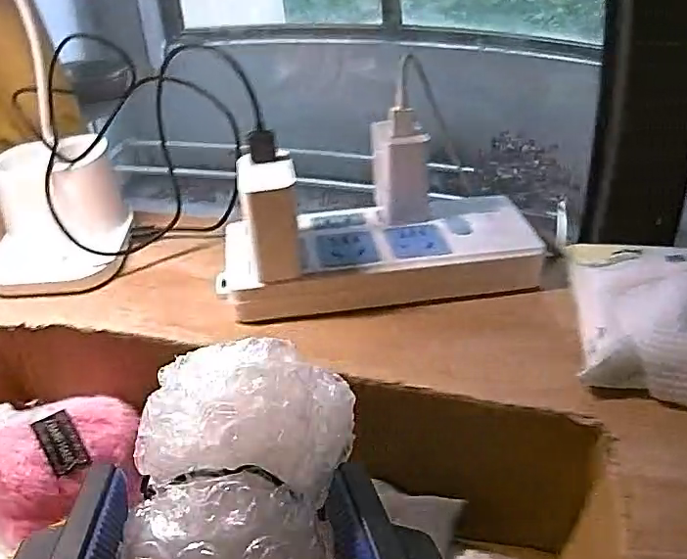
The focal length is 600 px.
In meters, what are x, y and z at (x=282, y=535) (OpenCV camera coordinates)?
(-0.009, 0.042, 0.093)

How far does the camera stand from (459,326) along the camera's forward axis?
332 millimetres

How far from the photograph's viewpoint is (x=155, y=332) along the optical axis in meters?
0.334

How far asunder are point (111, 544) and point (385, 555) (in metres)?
0.047

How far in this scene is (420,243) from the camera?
0.353 metres

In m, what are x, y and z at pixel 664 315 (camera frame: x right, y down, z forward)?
(0.169, 0.016, 0.283)

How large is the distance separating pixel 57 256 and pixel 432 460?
0.294 meters

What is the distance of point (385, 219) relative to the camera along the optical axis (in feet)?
1.213

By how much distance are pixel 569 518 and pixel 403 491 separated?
65 mm

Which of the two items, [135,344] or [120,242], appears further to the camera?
[120,242]

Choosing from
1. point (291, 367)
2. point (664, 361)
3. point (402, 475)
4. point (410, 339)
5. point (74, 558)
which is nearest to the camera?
point (74, 558)

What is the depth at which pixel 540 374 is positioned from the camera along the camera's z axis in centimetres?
30.0

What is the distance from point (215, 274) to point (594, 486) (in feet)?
0.871

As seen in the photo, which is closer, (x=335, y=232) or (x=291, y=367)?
(x=291, y=367)

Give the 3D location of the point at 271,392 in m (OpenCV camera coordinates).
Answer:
(-0.013, 0.020, 0.107)

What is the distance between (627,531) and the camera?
0.500 feet

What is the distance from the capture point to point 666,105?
1.217 ft

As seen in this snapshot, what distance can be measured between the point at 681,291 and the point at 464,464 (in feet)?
0.578

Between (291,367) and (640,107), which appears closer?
(291,367)

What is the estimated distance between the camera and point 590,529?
181mm

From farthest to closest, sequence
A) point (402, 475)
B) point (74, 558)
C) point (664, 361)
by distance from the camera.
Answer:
point (664, 361), point (402, 475), point (74, 558)

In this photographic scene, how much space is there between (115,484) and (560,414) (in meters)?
0.144

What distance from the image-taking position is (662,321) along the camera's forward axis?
28.0cm
